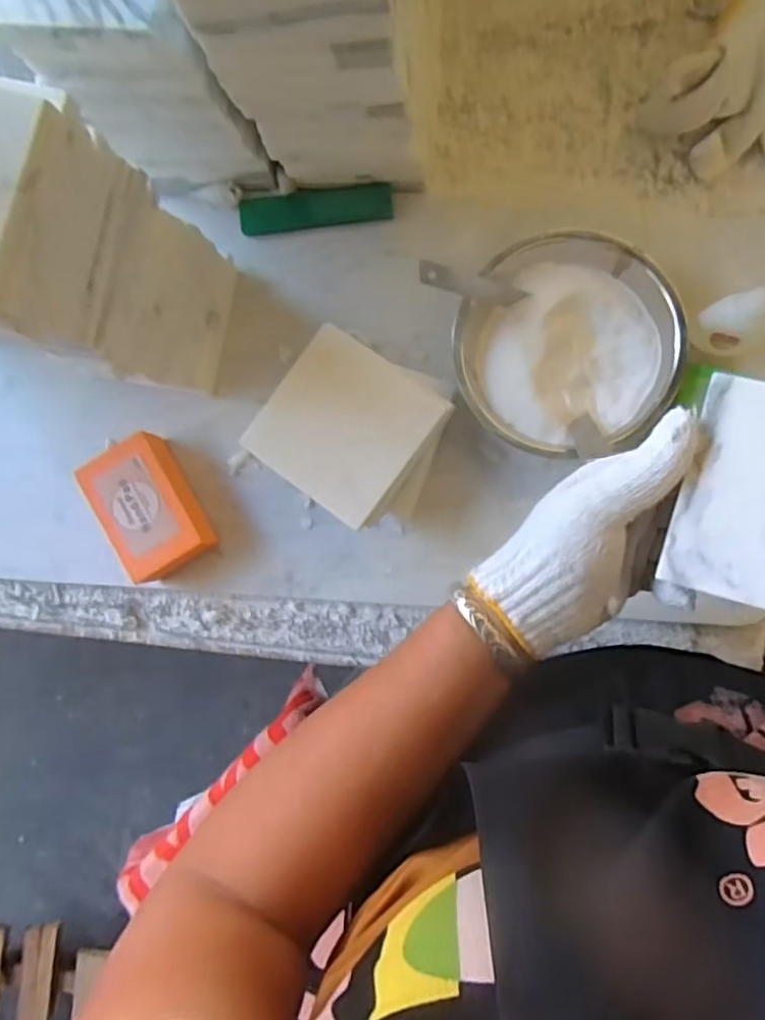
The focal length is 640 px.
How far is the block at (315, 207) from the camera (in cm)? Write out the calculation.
Edge pixels: (239, 218), (392, 198)
Real size ≈ 11.4 cm
Size in the image = √((392 - 239)² + (218 - 198)²) = 154 px
Depth = focal length × real size / size in the image = 640 × 11.4 / 154 = 47.4 cm
